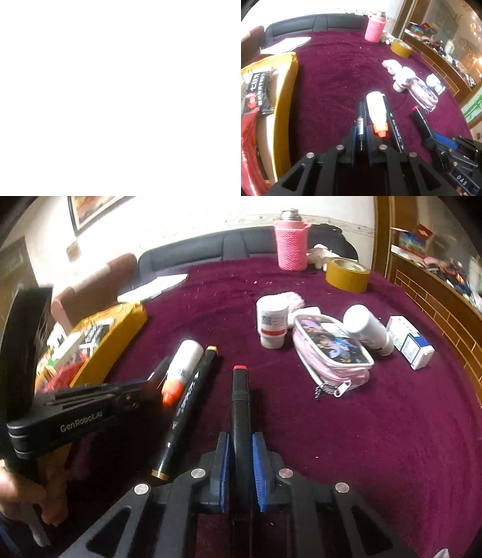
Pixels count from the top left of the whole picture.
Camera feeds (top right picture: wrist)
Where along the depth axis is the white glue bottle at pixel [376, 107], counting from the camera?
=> 0.14 metres
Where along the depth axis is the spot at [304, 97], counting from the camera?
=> 0.15 metres
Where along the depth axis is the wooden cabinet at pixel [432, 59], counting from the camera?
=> 0.80 metres
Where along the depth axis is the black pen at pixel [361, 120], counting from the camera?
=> 0.13 metres
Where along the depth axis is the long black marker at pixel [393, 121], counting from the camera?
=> 0.14 metres
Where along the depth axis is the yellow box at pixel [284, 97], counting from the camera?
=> 0.11 metres
